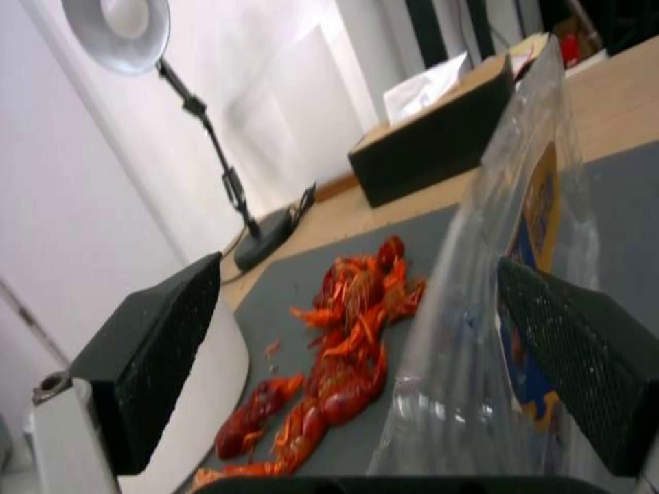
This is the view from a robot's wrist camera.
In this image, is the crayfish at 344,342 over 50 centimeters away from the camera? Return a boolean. False
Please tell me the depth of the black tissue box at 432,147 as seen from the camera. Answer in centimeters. 45.1 centimeters.
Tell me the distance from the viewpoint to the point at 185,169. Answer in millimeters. 934 millimeters.
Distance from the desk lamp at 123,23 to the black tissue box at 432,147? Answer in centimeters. 43.7 centimeters.
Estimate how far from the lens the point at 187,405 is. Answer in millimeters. 314 millimeters.
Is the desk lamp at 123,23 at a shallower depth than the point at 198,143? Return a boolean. True
